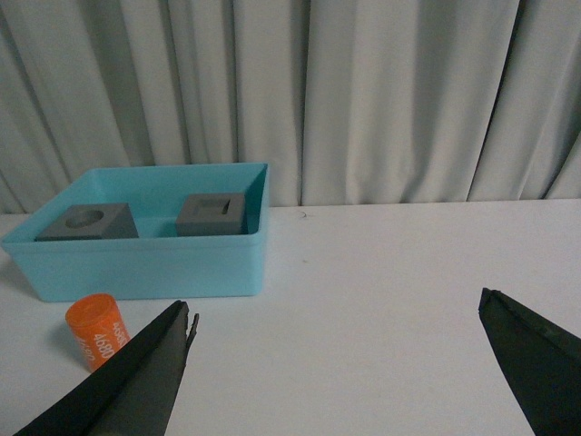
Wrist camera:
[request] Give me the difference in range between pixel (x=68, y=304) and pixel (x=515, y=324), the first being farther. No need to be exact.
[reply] 40 centimetres.
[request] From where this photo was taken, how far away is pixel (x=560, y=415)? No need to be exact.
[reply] 8 centimetres.
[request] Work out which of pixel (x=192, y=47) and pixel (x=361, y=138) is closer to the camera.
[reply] Pixel (x=192, y=47).
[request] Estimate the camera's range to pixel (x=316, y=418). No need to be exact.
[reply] 34 centimetres.
